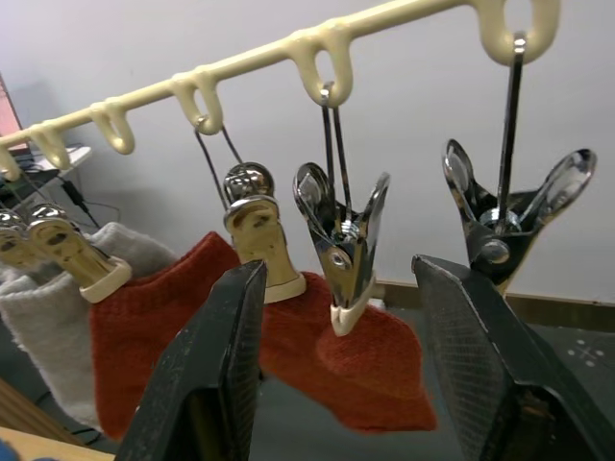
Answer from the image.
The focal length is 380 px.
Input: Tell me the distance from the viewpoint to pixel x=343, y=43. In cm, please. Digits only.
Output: 12
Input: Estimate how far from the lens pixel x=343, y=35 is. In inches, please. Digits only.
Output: 5
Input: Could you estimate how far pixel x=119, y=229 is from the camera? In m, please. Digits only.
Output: 0.20
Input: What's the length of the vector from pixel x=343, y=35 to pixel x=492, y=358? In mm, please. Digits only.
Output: 104
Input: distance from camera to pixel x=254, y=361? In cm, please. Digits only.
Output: 8
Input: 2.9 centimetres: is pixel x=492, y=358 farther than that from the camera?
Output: Yes
